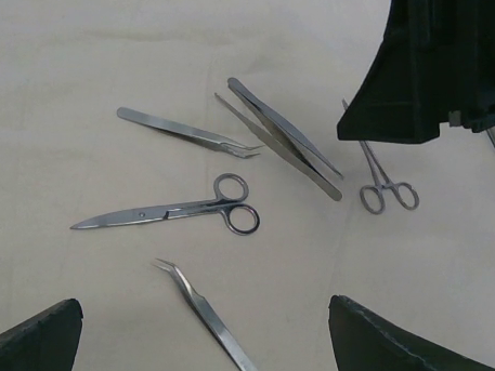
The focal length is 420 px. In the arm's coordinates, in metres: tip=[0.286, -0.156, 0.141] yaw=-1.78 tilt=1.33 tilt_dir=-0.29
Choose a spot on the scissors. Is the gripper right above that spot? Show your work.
Scissors: at (223, 204)
Spot straight below the gripper: (150, 366)
Gap right in the image: about 0.045 m
Gap up in the image: about 0.120 m
Image right, in the arm's axes = (cos(yaw), sin(yaw)) = (cos(-1.78), sin(-1.78)) = (-0.208, -0.978)
Image up, in the arm's axes = (-sin(yaw), cos(yaw)) = (0.978, -0.208)
Move = gap right * image right + gap up * image up = 0.045 * (-0.208, -0.978) + 0.120 * (0.978, -0.208) = (0.108, -0.069) m
Target = tip + move = (0.286, -0.156) + (0.108, -0.069) = (0.394, -0.225) m
Length of the move = sqrt(0.108^2 + (-0.069)^2) = 0.128 m
Lined up (within 0.02 m)? 0.128 >= 0.02, so no
